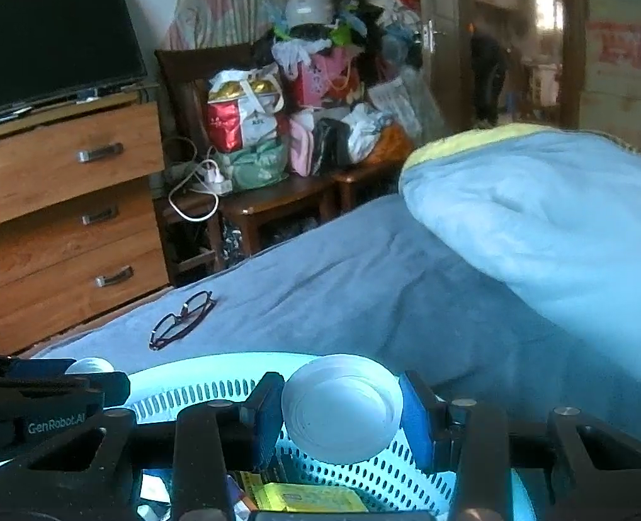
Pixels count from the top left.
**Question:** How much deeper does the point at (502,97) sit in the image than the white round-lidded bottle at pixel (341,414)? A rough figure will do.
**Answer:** 2205 mm

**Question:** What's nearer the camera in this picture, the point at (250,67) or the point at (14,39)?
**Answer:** The point at (14,39)

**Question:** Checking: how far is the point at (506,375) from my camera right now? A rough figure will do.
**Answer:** 521 mm

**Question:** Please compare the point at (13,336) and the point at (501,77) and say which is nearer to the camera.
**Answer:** The point at (13,336)

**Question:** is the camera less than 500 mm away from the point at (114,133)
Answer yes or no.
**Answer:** No

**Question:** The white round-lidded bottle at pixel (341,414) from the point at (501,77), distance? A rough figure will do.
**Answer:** 2624 mm

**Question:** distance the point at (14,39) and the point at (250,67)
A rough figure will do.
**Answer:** 875 mm

